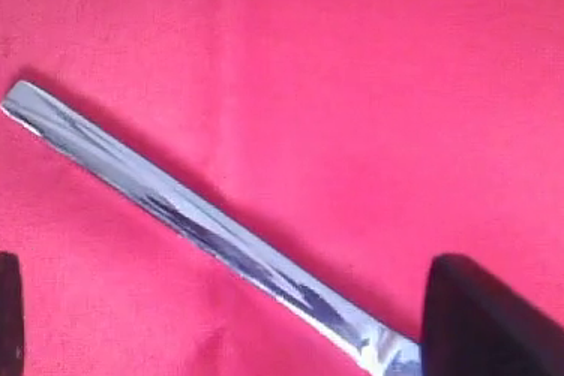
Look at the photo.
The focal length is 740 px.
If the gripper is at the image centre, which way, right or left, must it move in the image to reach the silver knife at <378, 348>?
Right
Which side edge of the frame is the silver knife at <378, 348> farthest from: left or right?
Left
